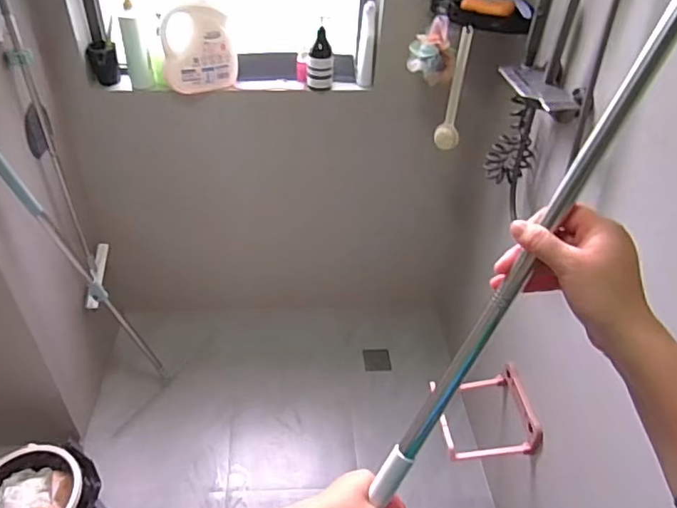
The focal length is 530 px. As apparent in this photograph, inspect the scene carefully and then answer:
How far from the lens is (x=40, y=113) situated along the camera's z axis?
1.316m

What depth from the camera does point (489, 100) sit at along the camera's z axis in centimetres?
164.3

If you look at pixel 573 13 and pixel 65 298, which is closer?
pixel 573 13

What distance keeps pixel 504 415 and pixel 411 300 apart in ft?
1.781

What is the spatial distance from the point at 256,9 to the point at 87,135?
0.647 meters

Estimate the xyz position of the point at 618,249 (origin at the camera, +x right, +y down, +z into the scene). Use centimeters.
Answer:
(21.9, -0.5, 42.8)

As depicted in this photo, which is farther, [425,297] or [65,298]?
[425,297]

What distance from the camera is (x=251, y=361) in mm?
2080

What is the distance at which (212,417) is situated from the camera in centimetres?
176.0

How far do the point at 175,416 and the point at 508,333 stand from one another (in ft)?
3.603

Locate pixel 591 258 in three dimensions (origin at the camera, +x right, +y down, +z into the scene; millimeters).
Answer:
(196, 3, 423)

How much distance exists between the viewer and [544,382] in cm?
129.0

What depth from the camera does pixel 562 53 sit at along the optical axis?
115.6 centimetres

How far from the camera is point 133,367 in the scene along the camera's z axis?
1951 millimetres

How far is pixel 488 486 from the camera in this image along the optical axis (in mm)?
1651

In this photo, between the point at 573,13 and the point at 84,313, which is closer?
the point at 573,13

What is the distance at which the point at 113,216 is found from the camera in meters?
1.778

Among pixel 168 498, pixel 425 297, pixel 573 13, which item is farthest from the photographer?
pixel 425 297

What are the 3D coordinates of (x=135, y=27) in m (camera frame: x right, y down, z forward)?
(-0.562, -0.625, 1.407)

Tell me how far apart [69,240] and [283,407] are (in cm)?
86.3

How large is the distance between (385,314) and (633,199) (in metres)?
1.116

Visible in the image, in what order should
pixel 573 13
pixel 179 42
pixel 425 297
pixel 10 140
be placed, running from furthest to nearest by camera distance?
pixel 425 297
pixel 179 42
pixel 10 140
pixel 573 13

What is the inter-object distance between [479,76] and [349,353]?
43.14 inches
